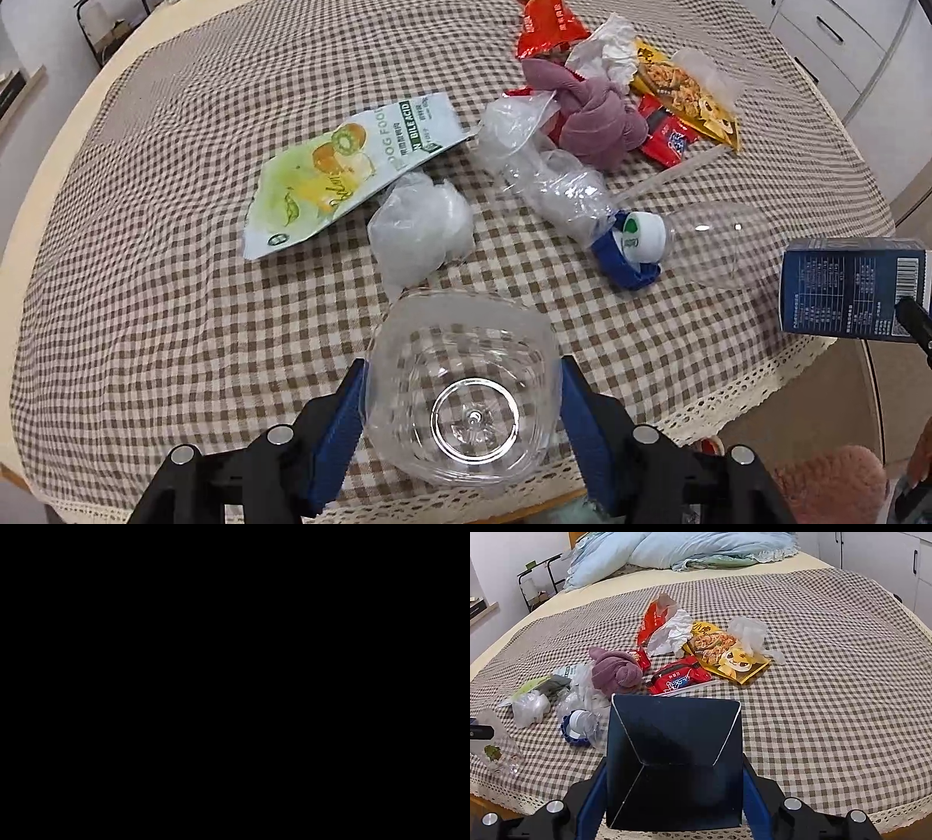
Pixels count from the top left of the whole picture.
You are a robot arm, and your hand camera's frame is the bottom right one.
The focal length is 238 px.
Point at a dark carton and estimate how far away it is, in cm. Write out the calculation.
Pixel: (673, 762)
Endpoints: (605, 762), (744, 765)
Span in the image = √((744 − 605)² + (765 − 762)²) = 139 px
True span ≈ 6.4 cm
Distance from the camera = focal length × true span / span in the image = 238 × 6.4 / 139 = 11.0 cm
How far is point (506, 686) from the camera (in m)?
0.524
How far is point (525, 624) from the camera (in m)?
1.061
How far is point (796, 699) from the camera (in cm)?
29.4
